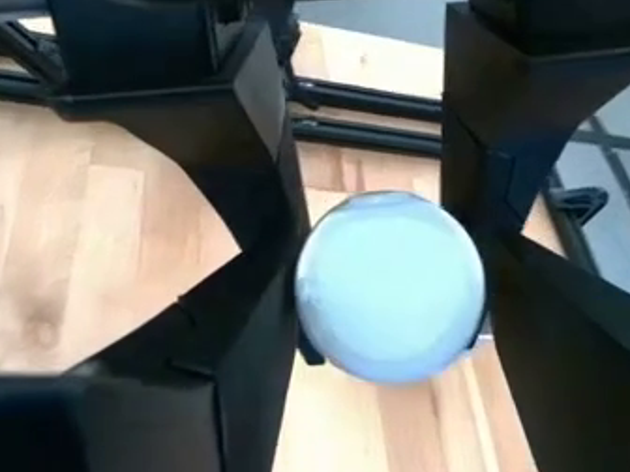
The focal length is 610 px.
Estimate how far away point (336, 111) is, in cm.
65.7
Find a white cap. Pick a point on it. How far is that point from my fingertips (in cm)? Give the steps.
Where the fingertips would meet: at (401, 252), depth ≈ 10.9 cm
White cap: at (392, 287), depth ≈ 8.7 cm
Ahead = object depth - fingertip depth = 8.7 - 10.9 = -2.2 cm
Right of the fingertips ≈ -0.3 cm
Down from the fingertips ≈ 0.1 cm
Total distance = √(ahead² + right² + down²) = √((-2.2)² + (-0.3)² + 0.1²) = 2.2 cm
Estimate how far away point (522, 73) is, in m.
0.091
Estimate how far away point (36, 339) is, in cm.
41.9
